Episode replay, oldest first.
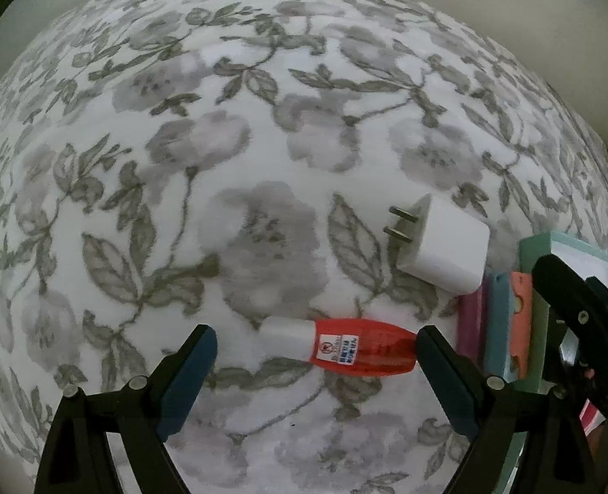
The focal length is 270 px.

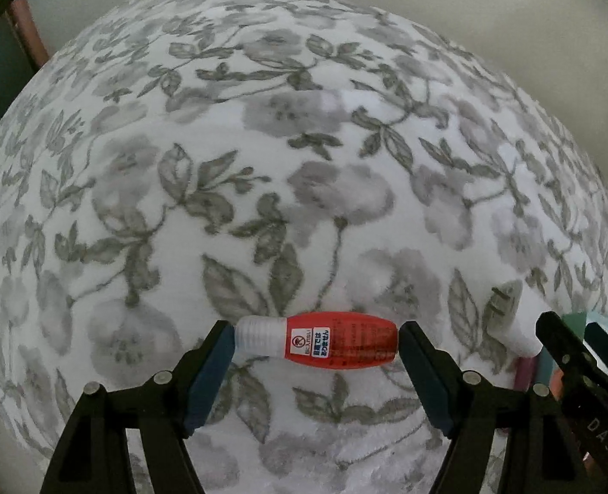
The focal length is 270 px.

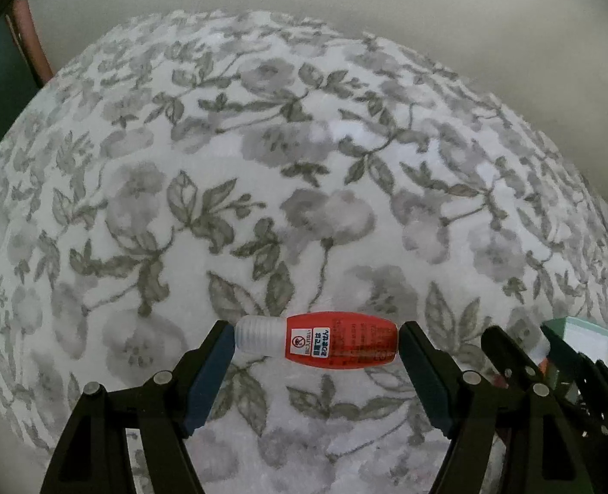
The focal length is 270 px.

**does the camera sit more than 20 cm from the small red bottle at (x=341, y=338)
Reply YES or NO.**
NO.

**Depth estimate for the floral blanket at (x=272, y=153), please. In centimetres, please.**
19.8

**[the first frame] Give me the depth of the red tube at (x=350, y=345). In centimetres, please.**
10.7

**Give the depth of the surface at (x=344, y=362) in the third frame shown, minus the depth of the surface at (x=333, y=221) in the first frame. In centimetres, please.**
-3.2

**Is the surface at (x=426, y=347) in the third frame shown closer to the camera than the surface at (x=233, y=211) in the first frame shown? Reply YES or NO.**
YES.

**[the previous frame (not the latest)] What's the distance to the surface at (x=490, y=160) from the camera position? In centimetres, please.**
17.9

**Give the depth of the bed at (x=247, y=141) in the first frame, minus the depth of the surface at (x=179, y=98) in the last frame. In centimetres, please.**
-7.8

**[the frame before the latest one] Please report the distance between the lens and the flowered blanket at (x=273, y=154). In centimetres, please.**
16.4

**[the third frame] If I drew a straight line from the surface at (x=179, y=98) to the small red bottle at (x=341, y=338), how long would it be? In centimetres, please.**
26.5

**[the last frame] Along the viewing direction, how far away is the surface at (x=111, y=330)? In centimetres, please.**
14.5

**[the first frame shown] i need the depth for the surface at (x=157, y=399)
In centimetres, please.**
6.1

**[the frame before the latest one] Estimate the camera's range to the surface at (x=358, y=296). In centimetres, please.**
14.3

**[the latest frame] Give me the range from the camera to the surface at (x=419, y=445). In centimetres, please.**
13.4

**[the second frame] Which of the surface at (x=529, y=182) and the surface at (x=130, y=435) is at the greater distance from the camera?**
surface at (x=529, y=182)

